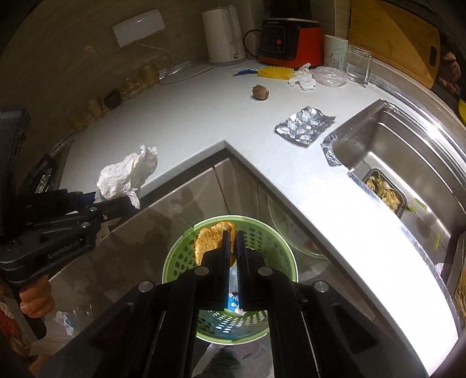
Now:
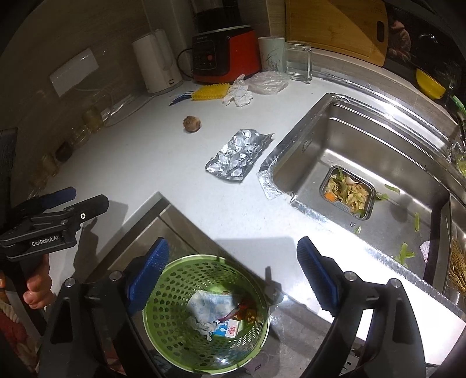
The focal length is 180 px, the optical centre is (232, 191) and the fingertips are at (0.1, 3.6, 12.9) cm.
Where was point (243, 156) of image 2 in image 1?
[309, 127]
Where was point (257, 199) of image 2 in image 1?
[321, 163]
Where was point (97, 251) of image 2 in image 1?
[146, 183]
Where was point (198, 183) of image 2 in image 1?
[266, 140]
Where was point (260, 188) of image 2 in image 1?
[323, 155]
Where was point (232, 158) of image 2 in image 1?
[299, 127]
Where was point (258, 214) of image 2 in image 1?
[320, 175]
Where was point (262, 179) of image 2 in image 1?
[325, 149]
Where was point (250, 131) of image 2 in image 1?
[315, 110]
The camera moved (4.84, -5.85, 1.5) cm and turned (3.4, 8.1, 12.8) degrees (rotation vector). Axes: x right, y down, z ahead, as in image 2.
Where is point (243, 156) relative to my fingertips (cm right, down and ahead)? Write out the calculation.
In image 1: (309, 127)
Lens distortion: too large to triangulate
Estimated depth ≈ 28.1 cm
Right of the camera ≈ 1.9 cm
Down from the camera ≈ -5.6 cm
Offset = (right, down, depth) − fingertips = (1.9, -5.6, 28.1) − (0.1, 3.6, 12.9) = (1.8, -9.2, 15.2) cm
Between the fingers? no
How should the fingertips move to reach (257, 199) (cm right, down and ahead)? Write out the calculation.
In image 1: (321, 163)
Lens distortion: too large to triangulate
Estimated depth ≈ 23.5 cm
Right of the camera = (x − centre x) × depth ÷ focal length = (257 − 232) × 23.5 ÷ 180 = 3.3 cm
Down from the camera = (y − centre y) × depth ÷ focal length = (199 − 191) × 23.5 ÷ 180 = 1.0 cm
Offset = (right, down, depth) − fingertips = (3.3, 1.0, 23.5) − (0.1, 3.6, 12.9) = (3.2, -2.6, 10.6) cm
Between the fingers? no
